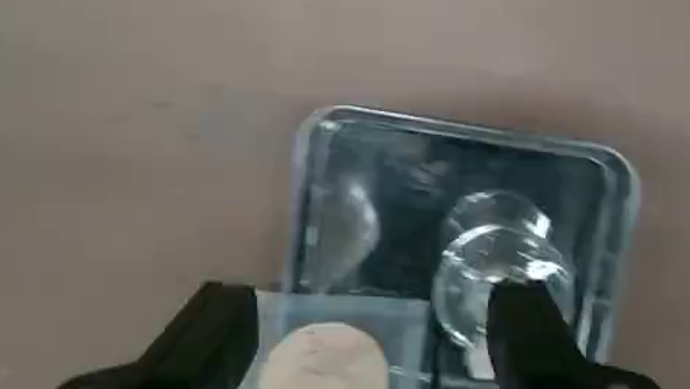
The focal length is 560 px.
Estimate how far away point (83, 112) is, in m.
0.377
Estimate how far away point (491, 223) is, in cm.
35.1
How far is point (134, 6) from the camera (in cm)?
36.4
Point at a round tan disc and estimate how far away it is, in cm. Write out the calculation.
Location: (322, 385)
Endpoints: (259, 381), (387, 381)
Size in the image = 387 - 259 = 128 px
Real size ≈ 8.2 cm
Depth = focal length · real size / size in the image = 560 · 8.2 / 128 = 35.9 cm
